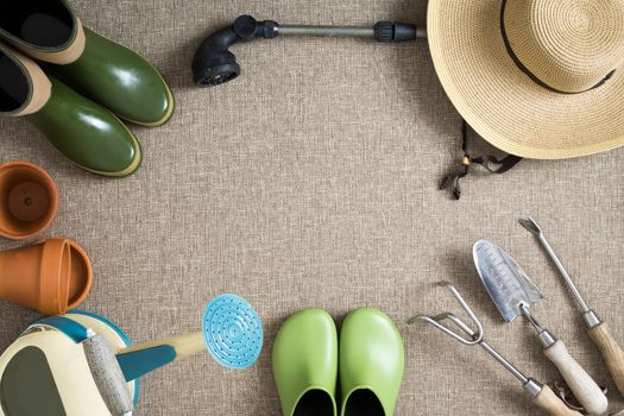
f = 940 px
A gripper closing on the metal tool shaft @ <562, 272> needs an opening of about 1 cm.
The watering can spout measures 4 cm across.
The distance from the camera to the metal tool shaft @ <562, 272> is 151 cm.
